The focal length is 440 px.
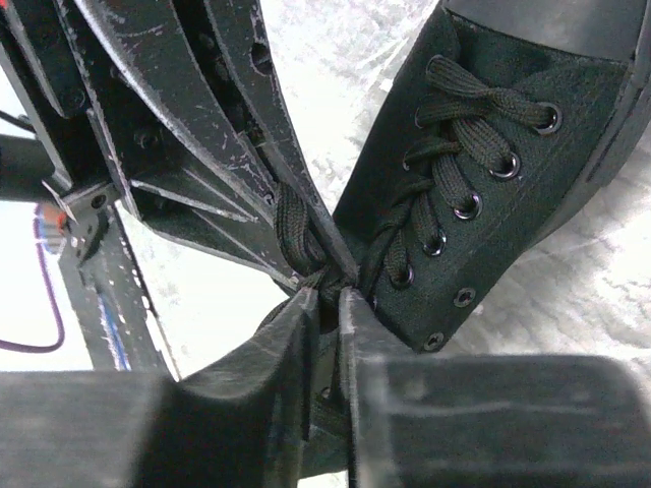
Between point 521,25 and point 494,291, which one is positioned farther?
point 494,291

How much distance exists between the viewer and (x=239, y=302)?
29.0 cm

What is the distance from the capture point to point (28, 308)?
22.32 inches

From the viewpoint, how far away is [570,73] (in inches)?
4.66

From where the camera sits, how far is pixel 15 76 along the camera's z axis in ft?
0.41

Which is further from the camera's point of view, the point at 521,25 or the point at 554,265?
the point at 554,265

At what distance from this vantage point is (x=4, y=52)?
0.389 ft

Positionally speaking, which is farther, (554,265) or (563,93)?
(554,265)

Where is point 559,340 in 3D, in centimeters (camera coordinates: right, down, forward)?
(8.9, 3.6, 16.2)

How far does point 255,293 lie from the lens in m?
0.28

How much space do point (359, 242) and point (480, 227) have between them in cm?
5.2

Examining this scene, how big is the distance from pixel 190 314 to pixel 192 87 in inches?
9.31

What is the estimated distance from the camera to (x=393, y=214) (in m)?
0.15

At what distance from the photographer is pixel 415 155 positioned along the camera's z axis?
0.15 metres

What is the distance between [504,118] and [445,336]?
7.5 centimetres

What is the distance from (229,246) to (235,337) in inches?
5.59

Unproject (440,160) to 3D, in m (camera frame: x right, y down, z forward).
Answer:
(0.038, -0.028, 0.144)
